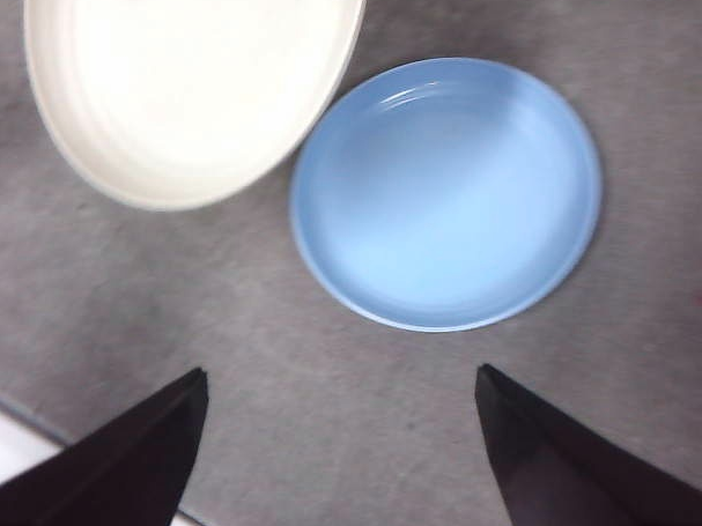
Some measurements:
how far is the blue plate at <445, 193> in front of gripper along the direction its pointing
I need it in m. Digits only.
0.254
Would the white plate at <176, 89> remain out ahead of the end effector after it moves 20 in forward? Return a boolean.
False
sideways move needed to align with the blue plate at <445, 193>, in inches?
right by 2.9
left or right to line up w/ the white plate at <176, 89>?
left
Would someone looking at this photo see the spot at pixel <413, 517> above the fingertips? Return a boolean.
False
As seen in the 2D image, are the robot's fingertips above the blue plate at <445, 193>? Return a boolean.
False
